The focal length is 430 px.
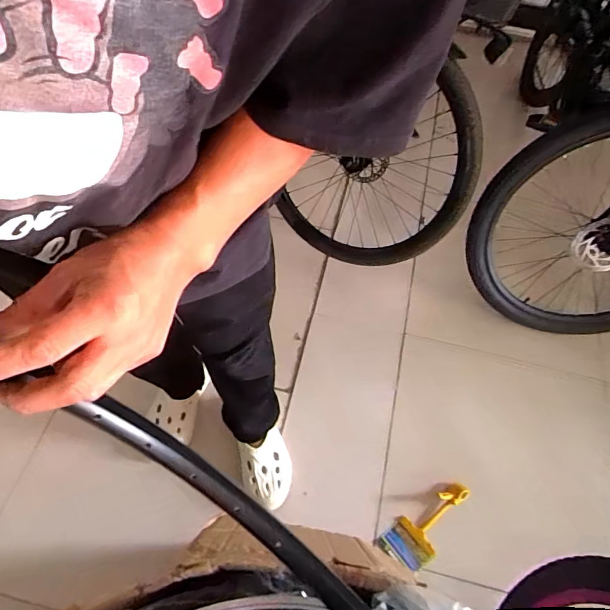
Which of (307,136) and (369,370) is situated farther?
(369,370)

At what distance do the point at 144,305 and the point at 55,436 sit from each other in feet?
3.559

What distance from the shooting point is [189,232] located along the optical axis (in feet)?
1.110

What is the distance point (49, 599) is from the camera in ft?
3.227

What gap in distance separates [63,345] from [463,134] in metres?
1.039

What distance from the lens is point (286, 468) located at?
41.94 inches

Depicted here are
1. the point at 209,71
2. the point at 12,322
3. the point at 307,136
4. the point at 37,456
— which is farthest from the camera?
the point at 37,456

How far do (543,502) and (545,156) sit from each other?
0.936m

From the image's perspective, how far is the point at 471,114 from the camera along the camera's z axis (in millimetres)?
984

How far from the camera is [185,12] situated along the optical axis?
0.609 feet

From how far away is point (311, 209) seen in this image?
1.319 metres

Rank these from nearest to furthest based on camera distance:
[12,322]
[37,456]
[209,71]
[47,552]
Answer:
[209,71], [12,322], [47,552], [37,456]

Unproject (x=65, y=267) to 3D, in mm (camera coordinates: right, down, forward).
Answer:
(-174, -27, 309)

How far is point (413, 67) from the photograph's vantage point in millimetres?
286

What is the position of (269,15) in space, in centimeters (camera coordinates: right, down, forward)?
(-2.0, -16.2, 23.9)

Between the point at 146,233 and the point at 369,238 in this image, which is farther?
the point at 369,238

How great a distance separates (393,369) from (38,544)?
1.050 metres

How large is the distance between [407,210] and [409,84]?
0.992 metres

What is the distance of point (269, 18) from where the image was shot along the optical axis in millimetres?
240

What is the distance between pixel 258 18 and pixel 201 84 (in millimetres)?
51

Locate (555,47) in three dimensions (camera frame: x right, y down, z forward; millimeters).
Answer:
(933, -959, 1584)

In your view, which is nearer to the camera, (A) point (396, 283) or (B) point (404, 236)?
(B) point (404, 236)

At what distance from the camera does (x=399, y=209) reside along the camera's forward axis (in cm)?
125.1
